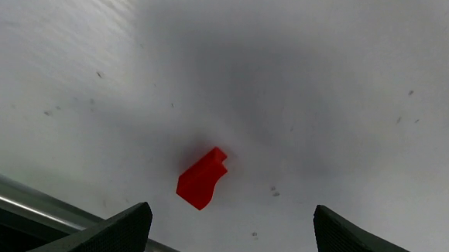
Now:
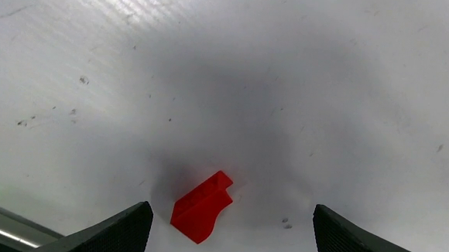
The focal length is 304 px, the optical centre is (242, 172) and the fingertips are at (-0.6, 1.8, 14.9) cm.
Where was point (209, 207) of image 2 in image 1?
[208, 178]
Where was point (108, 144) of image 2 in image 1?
[120, 127]
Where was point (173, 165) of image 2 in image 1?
[176, 143]
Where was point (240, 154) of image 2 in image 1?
[233, 132]
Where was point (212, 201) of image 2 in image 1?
[210, 172]
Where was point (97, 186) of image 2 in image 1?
[111, 165]
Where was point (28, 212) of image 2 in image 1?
[52, 191]
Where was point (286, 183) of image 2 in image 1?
[273, 156]
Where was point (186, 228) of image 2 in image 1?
[189, 196]
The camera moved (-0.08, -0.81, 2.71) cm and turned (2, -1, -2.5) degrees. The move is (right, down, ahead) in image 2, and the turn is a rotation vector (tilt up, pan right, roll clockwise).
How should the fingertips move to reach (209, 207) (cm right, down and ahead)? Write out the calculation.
Same point in image 1: (208, 178)
Lens distortion: small
Without the rotation = (208, 178) rotated by (-2, 1, 2.5) degrees = (213, 187)
Parallax in y = 187 - 207 = -20 px
Pixels from centre = 187 - 172 = 15 px
Depth = (focal length * move down - pixels from centre * move ahead) / parallax = (304 * (-0.81) - 15 * 2.71) / (-20) = (-246.24 - 40.65) / (-20) = -286.89 / (-20) = 14.3 cm
Right of the camera = (x - centre x) * depth / focal length = (209 - 242) * 14.3 / 304 = -1.6 cm
Down from the camera = (y - centre y) * depth / focal length = (207 - 172) * 14.3 / 304 = 1.6 cm
From the fingertips = (right, down, depth) - fingertips = (-1.6, 1.6, 14.3) - (-0.6, 1.8, 14.9) = (-1.0, -0.2, -0.6) cm
Between the fingers? yes
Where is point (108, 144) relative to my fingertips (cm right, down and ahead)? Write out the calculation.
Same point in image 1: (120, 127)
Lens distortion: small
Without the rotation = (120, 127) rotated by (-2, 1, 2.5) degrees = (129, 133)
Parallax in x = 129 - 108 = 21 px
Pixels from centre = 129 - 242 = -113 px
Depth = (focal length * move right - pixels from centre * move ahead) / parallax = (304 * (-0.08) - (-113) * 2.71) / 21 = (-24.32 - (-306.23)) / 21 = 281.91 / 21 = 13.4 cm
Right of the camera = (x - centre x) * depth / focal length = (108 - 242) * 13.4 / 304 = -5.9 cm
Down from the camera = (y - centre y) * depth / focal length = (144 - 172) * 13.4 / 304 = -1.2 cm
From the fingertips = (right, down, depth) - fingertips = (-5.9, -1.2, 13.4) - (-0.6, 1.8, 14.9) = (-5.3, -3.0, -1.5) cm
Between the fingers? no
